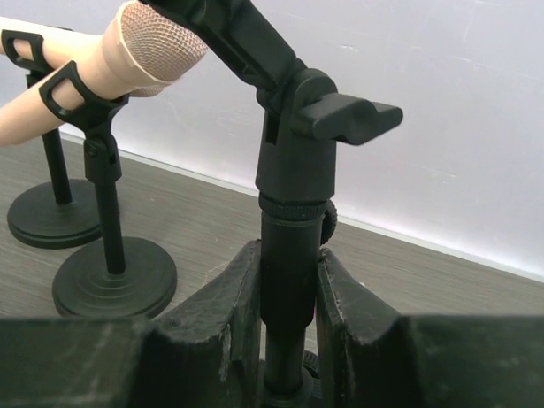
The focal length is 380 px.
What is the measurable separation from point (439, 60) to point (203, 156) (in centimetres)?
34.4

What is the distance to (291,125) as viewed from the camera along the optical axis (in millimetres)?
107

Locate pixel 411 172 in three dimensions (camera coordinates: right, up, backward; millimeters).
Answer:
(186, 42, -496)

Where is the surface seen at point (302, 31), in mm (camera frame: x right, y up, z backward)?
(36, 201, -447)

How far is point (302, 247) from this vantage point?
0.387 ft

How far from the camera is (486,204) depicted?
487 millimetres

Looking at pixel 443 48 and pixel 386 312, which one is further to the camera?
pixel 443 48

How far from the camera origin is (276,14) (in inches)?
17.54

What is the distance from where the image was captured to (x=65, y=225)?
1.389 feet

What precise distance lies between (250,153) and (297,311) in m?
0.445

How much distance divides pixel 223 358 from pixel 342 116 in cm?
6.7

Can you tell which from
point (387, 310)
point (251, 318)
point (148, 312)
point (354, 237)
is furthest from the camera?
point (354, 237)

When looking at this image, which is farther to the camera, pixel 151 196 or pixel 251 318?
pixel 151 196

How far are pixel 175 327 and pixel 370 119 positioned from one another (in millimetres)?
76

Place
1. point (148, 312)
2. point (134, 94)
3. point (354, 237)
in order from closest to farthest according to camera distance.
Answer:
point (134, 94) < point (148, 312) < point (354, 237)

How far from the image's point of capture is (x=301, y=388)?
13.6 cm

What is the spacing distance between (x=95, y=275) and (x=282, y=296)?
0.303 m

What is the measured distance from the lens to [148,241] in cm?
42.0

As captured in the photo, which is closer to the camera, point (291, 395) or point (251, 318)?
point (251, 318)

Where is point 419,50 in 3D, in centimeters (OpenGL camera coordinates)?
(16.6, 17.1, -41.9)

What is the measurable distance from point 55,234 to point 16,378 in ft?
1.421

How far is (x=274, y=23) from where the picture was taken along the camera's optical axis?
17.77 inches

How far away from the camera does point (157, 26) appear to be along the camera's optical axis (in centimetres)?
21.2
